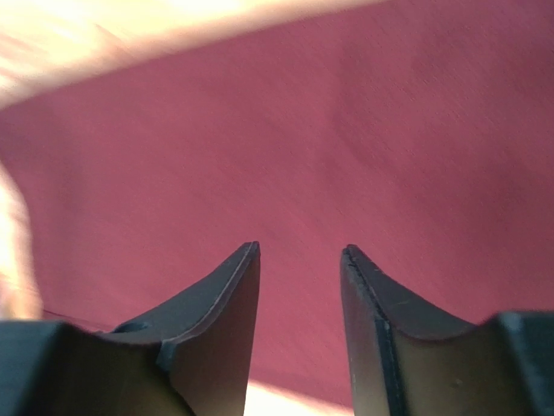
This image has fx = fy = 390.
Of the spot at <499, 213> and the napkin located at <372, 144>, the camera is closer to the spot at <499, 213>.
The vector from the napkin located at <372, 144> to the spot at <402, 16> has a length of 2.6 inches.
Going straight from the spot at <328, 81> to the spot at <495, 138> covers 3.7 inches.
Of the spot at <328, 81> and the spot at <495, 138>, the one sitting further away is the spot at <328, 81>.
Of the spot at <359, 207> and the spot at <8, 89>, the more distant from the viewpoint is the spot at <8, 89>.
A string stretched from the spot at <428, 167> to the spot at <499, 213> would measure 1.6 inches.
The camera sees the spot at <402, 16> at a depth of 7.5 inches.
